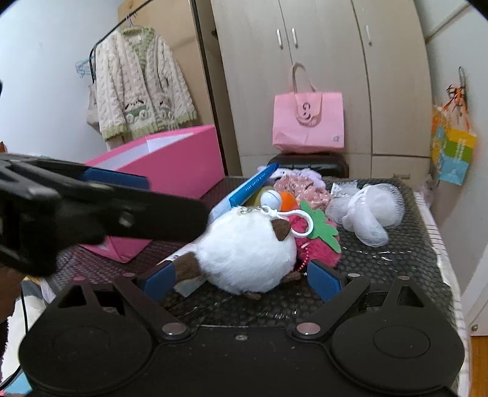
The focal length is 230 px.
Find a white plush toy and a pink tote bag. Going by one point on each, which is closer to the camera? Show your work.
White plush toy: pixel (246, 251), depth ≈ 16.4 cm
Pink tote bag: pixel (307, 120), depth ≈ 89.4 cm
Compare the depths: 16.4 < 89.4
Closer: white plush toy
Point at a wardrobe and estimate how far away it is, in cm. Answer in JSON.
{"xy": [363, 50], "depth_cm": 72.4}
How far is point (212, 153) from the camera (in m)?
0.417
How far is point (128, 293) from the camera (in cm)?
7.1
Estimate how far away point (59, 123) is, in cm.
106.7
